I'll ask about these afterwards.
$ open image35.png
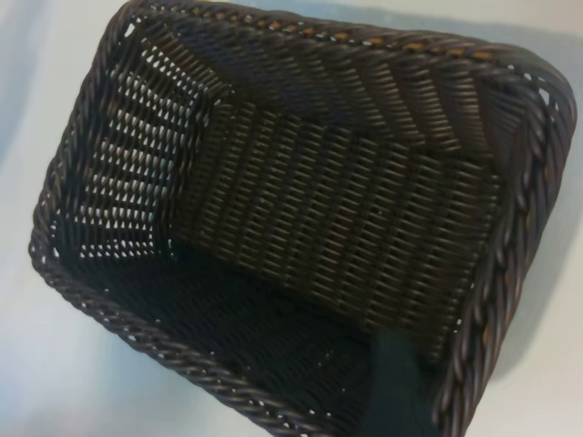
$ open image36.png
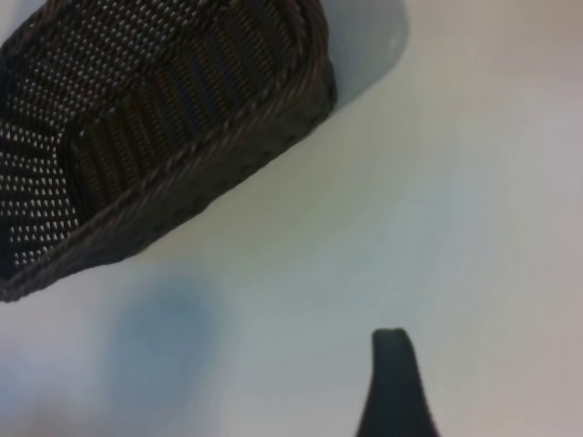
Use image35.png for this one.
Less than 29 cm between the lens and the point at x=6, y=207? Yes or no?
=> no
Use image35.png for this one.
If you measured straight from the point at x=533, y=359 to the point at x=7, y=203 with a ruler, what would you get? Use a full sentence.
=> The estimated distance from the point at x=7, y=203 to the point at x=533, y=359 is 45.2 cm.
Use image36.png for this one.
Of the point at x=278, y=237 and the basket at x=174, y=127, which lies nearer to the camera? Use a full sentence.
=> Looking at the point at x=278, y=237 and the basket at x=174, y=127, what sits nearer the lens is the point at x=278, y=237.
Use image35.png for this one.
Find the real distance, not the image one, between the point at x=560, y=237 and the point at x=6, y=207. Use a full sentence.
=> Measured point to point, the point at x=560, y=237 and the point at x=6, y=207 are 45.9 cm apart.
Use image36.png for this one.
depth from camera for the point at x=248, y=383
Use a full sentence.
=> The photo places the point at x=248, y=383 at a depth of 33.0 cm.
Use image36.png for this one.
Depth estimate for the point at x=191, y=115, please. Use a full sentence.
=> In camera coordinates, the point at x=191, y=115 has a depth of 40.7 cm.
